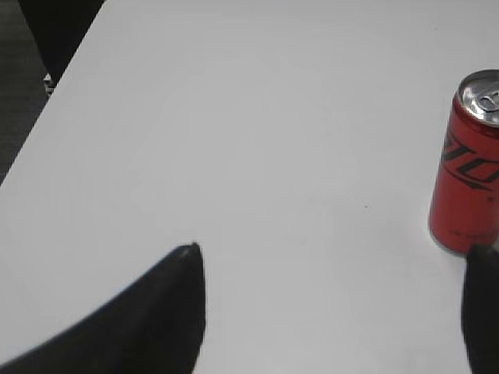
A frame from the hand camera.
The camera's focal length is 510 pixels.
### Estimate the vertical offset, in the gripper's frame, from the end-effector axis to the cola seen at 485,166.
Down by 5.4 cm

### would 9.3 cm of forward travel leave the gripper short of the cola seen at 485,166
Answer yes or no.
Yes

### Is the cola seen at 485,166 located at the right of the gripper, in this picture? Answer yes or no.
Yes

